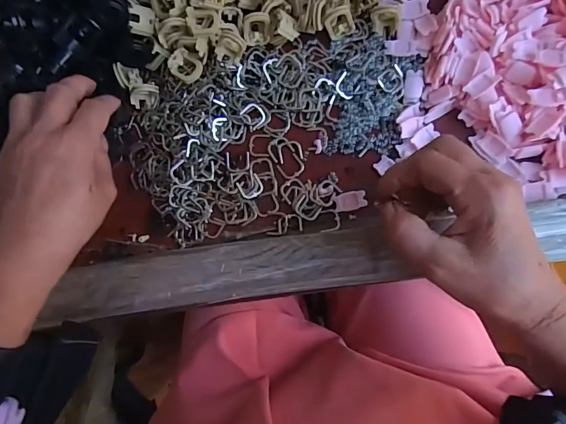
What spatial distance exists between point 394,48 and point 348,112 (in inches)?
2.42

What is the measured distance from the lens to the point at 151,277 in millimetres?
296

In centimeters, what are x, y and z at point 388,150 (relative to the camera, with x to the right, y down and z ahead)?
(8.1, -4.7, 31.2)

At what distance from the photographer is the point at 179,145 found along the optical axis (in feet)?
1.04

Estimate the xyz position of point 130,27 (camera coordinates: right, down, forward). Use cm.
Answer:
(-11.9, -14.3, 30.3)

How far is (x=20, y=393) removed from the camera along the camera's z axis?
221 millimetres

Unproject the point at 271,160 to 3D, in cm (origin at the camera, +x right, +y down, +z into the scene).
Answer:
(-1.0, -4.1, 31.9)

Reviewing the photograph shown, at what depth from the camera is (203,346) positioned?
1.303 ft

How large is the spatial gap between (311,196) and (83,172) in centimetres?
16.1

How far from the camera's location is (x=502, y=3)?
12.08 inches

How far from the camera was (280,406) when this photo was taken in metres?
0.33

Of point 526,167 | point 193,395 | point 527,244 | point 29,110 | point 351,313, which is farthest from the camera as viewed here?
point 351,313

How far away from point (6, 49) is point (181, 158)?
155mm

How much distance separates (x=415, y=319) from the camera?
0.41 metres

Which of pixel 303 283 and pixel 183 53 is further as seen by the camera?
pixel 183 53

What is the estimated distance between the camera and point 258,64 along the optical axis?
32.5cm

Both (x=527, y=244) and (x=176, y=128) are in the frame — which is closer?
(x=527, y=244)

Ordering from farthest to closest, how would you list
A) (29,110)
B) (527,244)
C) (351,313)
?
1. (351,313)
2. (29,110)
3. (527,244)

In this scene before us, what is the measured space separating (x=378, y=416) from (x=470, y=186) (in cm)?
19.4

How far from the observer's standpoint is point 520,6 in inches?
12.04

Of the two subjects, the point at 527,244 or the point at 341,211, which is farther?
the point at 341,211

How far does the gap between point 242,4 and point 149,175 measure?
0.516ft

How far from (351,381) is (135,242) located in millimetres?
213
